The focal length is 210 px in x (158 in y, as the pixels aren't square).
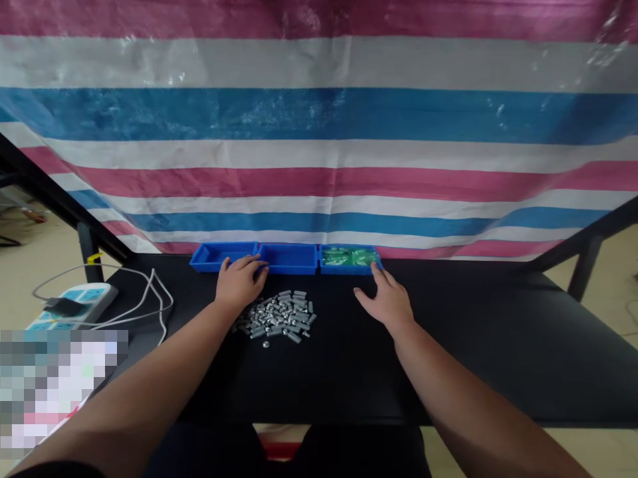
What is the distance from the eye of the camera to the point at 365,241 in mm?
533

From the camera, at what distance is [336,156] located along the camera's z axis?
0.34 m

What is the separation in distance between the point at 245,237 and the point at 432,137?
46.0 centimetres

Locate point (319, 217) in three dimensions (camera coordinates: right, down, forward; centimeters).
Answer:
(0.2, -6.3, 46.7)

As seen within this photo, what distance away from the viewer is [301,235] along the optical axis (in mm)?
519

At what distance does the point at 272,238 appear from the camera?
528 mm

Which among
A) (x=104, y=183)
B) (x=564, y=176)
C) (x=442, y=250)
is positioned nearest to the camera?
(x=104, y=183)

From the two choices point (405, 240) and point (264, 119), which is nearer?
point (264, 119)

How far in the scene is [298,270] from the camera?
48.0cm

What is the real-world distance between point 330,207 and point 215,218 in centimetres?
25.9

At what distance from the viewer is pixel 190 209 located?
1.381 feet

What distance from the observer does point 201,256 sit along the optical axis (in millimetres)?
520

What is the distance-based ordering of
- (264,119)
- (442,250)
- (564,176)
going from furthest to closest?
(442,250), (564,176), (264,119)

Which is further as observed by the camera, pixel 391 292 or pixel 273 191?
pixel 391 292

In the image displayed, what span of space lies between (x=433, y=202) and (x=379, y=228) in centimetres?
13.0

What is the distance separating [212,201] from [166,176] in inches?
3.49

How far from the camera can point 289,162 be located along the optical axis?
0.34 metres

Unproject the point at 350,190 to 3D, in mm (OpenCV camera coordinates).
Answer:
(60, -124, 400)

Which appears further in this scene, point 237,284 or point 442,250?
point 442,250

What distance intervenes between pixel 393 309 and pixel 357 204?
0.28m

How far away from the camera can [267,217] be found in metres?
0.46

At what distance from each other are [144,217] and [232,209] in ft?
0.70

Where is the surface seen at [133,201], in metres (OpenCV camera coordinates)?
(-0.369, -0.100, 0.397)
